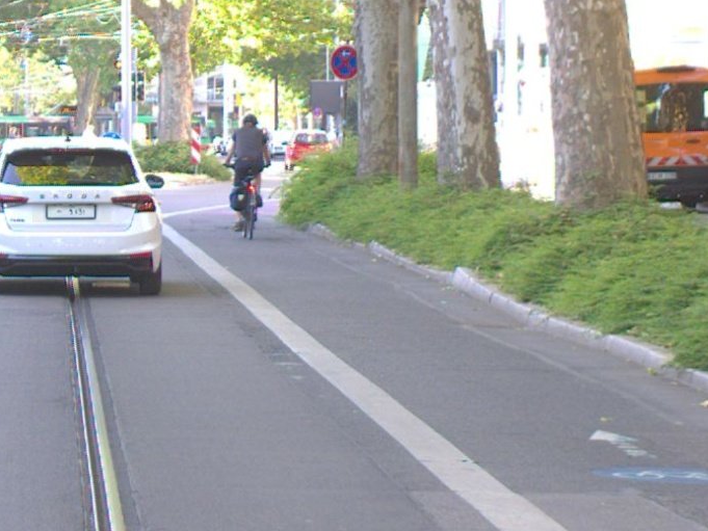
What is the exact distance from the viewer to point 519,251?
3352 cm

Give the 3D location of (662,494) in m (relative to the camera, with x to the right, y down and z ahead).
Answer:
(1.34, 0.98, 15.64)

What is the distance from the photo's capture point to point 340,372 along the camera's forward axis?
22.5 m

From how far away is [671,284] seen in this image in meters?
26.0

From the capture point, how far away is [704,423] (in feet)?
64.1

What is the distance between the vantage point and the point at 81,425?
18.3 meters

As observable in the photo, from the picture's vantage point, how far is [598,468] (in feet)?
54.9

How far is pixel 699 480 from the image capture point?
638 inches

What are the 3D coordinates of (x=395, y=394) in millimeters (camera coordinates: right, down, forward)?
(237, 746, 20832)

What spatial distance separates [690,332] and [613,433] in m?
5.50

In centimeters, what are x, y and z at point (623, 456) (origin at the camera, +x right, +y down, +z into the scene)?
(129, 91, 1730)

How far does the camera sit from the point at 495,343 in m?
26.6

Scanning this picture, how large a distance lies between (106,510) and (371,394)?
6.81 m

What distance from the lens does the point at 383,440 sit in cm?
1762

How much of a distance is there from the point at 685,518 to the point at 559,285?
52.0ft
